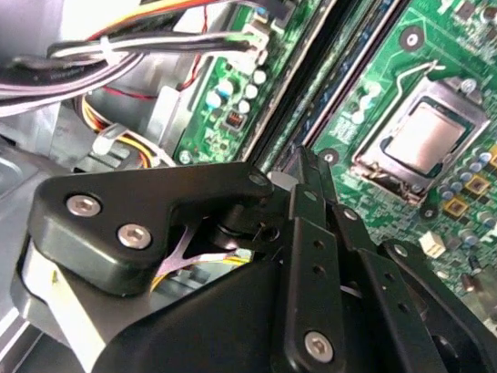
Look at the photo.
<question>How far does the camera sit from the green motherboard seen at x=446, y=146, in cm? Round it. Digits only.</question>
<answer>20</answer>
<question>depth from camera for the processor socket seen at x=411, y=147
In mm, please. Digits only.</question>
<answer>199</answer>
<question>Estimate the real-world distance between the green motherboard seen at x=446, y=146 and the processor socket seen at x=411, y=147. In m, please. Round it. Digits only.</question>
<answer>0.02</answer>
